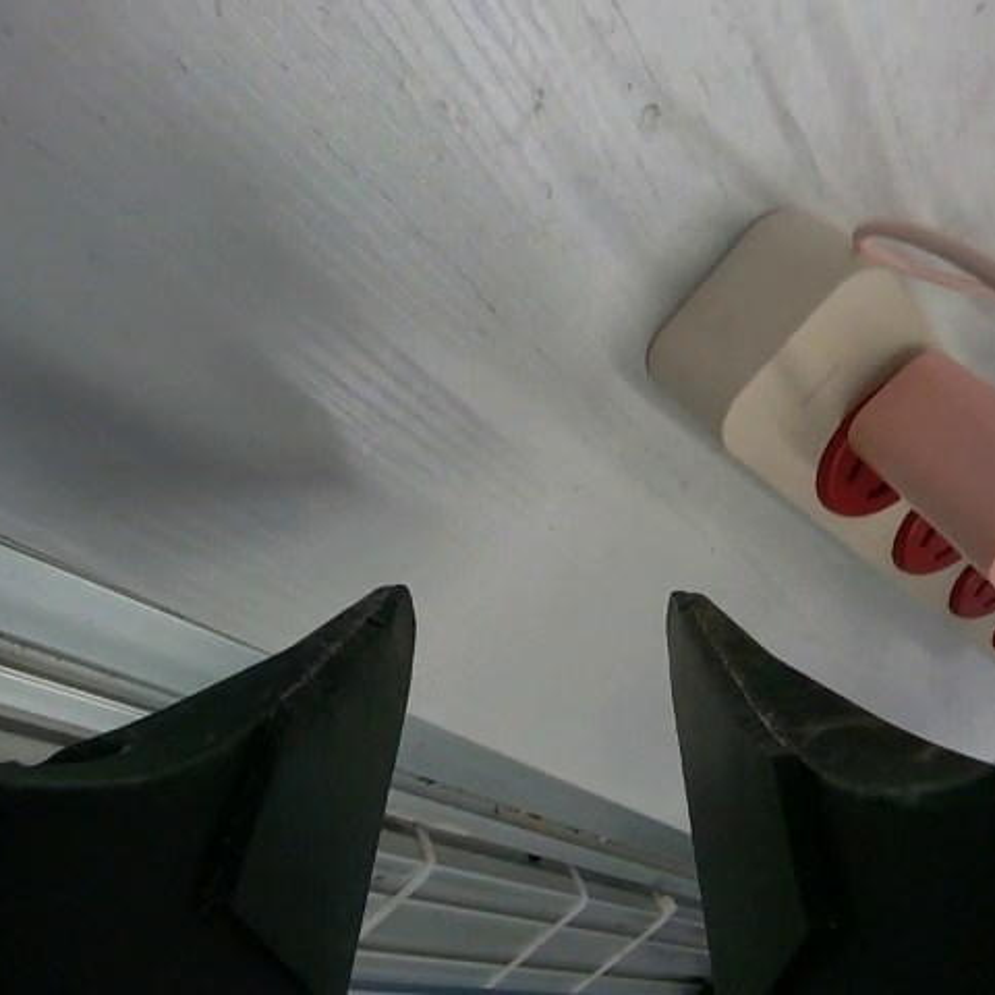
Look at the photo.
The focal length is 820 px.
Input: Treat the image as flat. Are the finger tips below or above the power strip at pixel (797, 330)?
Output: Below.
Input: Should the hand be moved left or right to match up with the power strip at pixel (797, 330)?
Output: Right.
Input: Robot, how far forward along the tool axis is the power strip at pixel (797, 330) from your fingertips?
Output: Approx. 3.7 centimeters.
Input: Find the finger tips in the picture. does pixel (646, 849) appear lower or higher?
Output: Lower.
